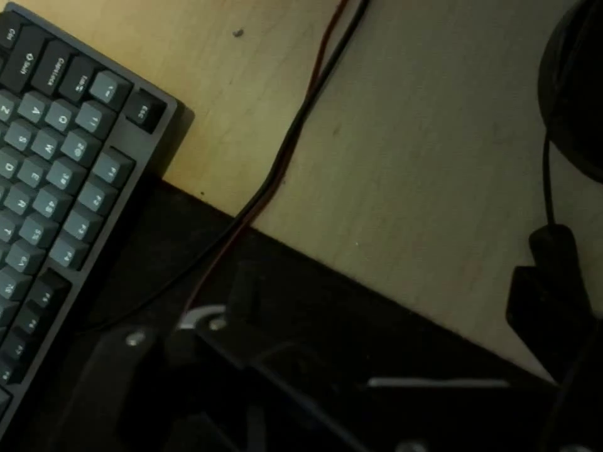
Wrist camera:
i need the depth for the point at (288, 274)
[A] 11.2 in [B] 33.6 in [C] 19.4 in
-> A
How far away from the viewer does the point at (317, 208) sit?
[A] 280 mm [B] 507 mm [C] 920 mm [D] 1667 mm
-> A
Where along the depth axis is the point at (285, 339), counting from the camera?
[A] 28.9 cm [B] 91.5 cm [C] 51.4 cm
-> A
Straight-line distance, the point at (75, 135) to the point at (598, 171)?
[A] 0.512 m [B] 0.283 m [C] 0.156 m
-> B
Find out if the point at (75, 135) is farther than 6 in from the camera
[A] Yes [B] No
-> A
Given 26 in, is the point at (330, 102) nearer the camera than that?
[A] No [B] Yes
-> B
